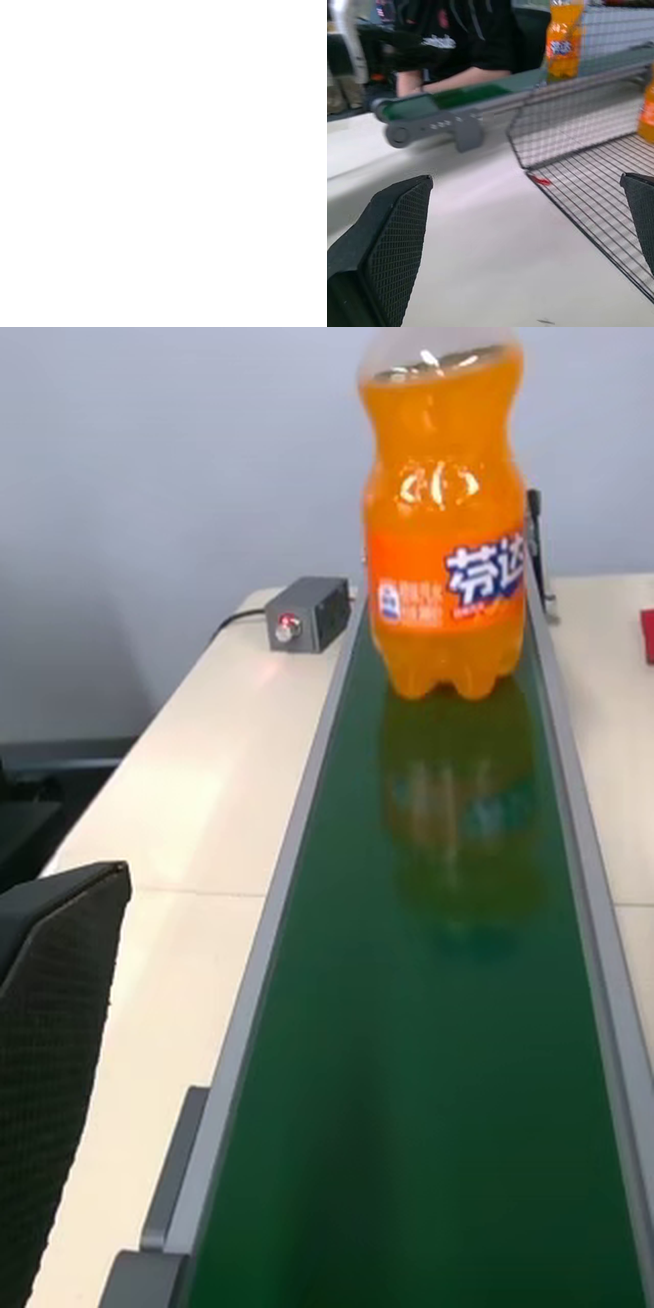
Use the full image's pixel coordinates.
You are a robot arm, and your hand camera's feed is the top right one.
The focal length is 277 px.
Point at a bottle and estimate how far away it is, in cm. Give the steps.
Location: (565, 39)
Edge pixels: (546, 39), (579, 41)
Span in pixels = √((579 − 546)² + (41 − 39)²) = 33 px
Physical span ≈ 6.0 cm
Distance = focal length × physical span ÷ span in pixels = 277 × 6.0 ÷ 33 = 50.4 cm
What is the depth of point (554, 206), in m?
0.33
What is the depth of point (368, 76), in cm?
32.5
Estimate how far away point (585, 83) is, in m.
0.51
